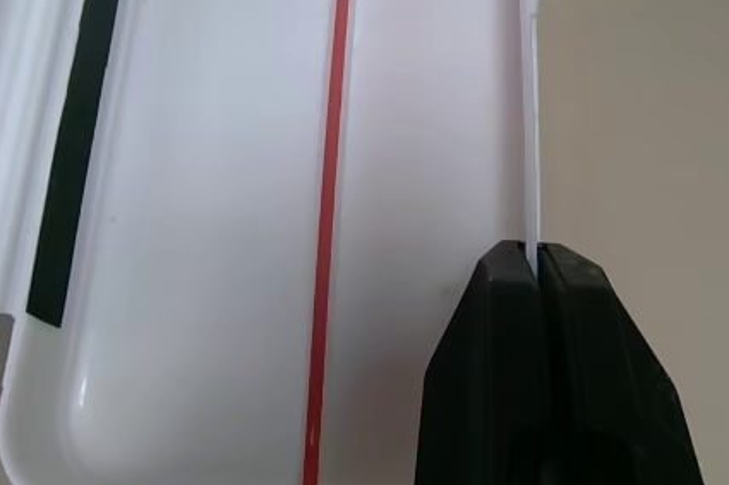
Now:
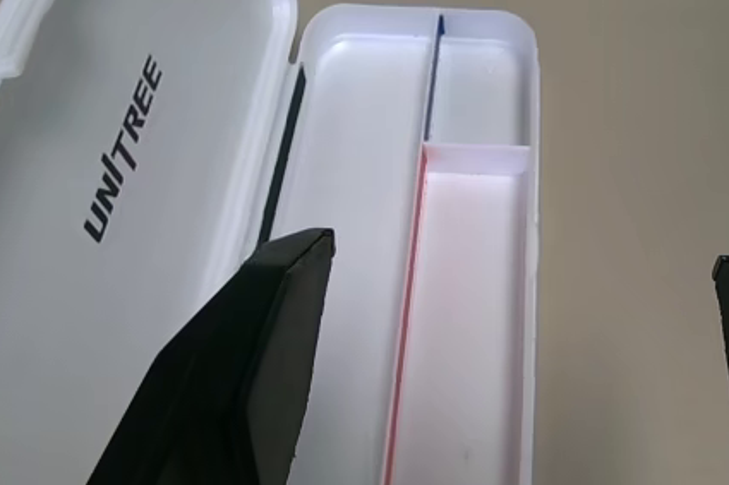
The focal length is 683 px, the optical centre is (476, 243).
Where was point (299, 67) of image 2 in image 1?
out of view
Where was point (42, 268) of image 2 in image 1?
out of view
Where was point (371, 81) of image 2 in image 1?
out of view
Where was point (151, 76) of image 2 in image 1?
out of view
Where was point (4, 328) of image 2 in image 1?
out of view
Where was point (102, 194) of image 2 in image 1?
out of view
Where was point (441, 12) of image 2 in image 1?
out of view
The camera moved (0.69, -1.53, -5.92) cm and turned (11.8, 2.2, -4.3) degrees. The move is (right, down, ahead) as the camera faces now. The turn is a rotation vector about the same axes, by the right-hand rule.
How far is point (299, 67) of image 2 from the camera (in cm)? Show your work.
Match in image 1: out of view, so can't triangulate
Depth by eye ≈ 24.2 cm
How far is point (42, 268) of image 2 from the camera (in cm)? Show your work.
Match in image 1: out of view, so can't triangulate
Depth by eye ≈ 14.5 cm
